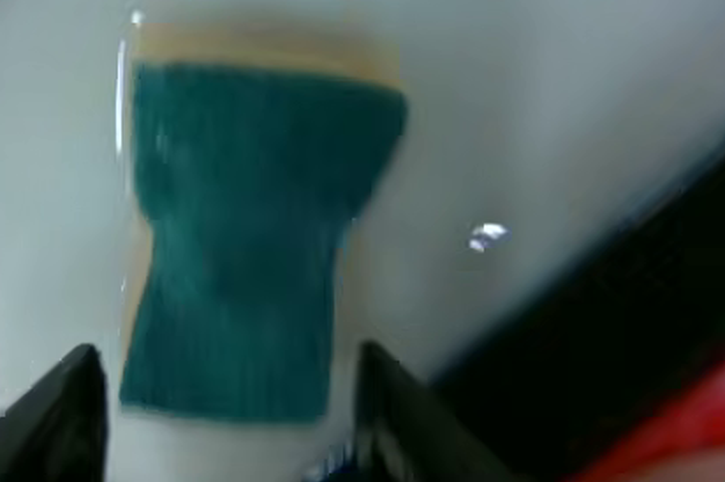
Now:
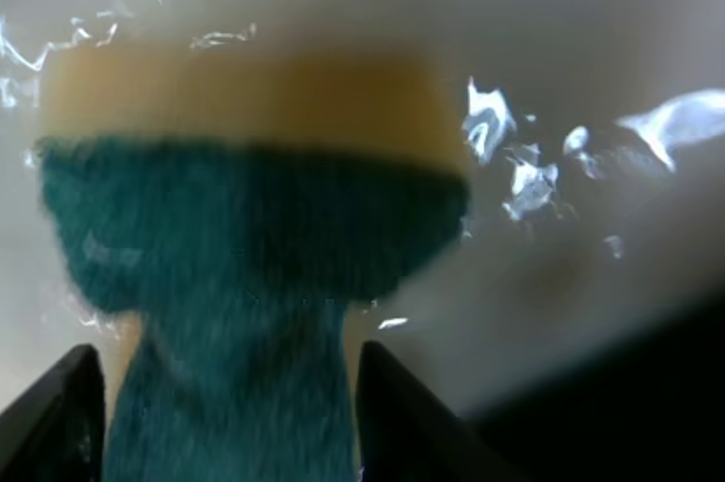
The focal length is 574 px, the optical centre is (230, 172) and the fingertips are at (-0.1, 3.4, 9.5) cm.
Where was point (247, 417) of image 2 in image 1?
[253, 321]
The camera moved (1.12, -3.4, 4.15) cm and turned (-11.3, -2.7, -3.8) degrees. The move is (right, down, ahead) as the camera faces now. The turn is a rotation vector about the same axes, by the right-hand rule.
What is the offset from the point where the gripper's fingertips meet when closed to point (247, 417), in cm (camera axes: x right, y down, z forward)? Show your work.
Same point in image 1: (253, 321)
Lens distortion: small
Corrected for the turn = (253, 321) rotated by (11.3, 2.7, 3.8) degrees = (273, 207)
Parallax in y = 207 − 417 = -210 px
Pixels from centre = 207 − 172 = 35 px
Depth = (focal length × move down − pixels from centre × move ahead) / parallax = (574 × (-3.4) − 35 × 4.15) / (-210) = (-1951.6 − 145.25) / (-210) = -2096.85 / (-210) = 10.0 cm
Right of the camera = (x − centre x) × depth / focal length = (247 − 230) × 10.0 / 574 = 0.3 cm
Down from the camera = (y − centre y) × depth / focal length = (417 − 172) × 10.0 / 574 = 4.3 cm
Offset = (right, down, depth) − fingertips = (0.3, 4.3, 10.0) − (-0.1, 3.4, 9.5) = (0.4, 0.9, 0.5) cm
If I closed now, would that point be between the fingertips? maybe
